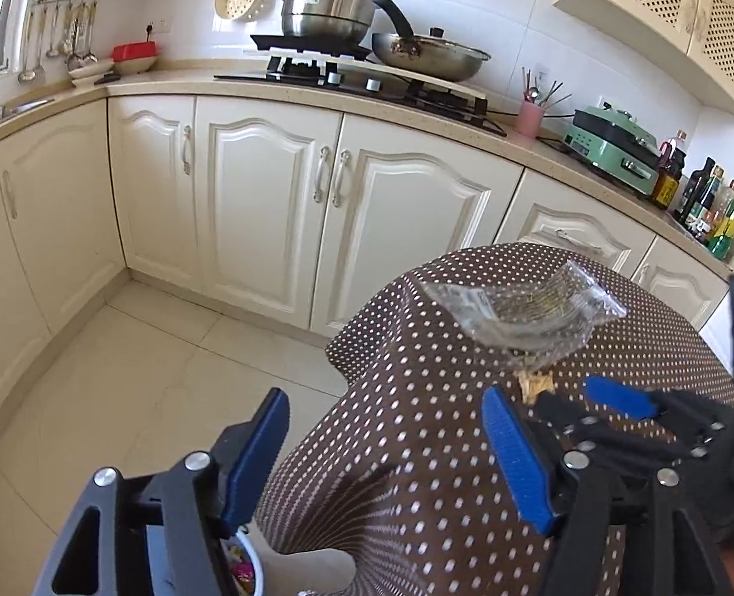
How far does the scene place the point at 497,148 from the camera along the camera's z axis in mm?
611

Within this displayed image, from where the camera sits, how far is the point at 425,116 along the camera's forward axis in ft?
2.00

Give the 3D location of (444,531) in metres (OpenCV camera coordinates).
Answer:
(0.036, 0.113, 0.135)

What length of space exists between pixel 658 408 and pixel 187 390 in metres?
1.04

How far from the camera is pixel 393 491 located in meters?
0.16

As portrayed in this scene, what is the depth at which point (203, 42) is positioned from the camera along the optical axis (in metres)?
1.03

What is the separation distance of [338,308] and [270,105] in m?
0.57

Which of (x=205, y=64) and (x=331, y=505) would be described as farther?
(x=205, y=64)

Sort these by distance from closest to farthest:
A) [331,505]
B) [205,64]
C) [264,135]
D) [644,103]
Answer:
1. [331,505]
2. [264,135]
3. [644,103]
4. [205,64]

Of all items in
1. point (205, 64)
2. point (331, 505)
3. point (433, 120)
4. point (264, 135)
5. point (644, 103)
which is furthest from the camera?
point (205, 64)

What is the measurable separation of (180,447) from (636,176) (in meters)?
1.38

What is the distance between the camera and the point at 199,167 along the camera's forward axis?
31.22 inches

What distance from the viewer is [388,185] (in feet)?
2.38

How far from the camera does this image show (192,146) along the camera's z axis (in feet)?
2.49

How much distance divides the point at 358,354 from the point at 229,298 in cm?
74.6

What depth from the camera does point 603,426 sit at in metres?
0.13

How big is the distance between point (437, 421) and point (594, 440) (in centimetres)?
9.0

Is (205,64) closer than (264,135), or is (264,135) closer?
(264,135)

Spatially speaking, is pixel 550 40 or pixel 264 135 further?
pixel 550 40

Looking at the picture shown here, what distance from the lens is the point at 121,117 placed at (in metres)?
0.73

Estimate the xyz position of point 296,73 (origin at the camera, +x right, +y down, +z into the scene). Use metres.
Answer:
(-0.201, -0.615, 0.782)

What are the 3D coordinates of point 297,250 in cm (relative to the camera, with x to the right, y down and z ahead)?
(-18.4, -12.4, 88.8)

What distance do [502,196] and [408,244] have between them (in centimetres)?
24.8
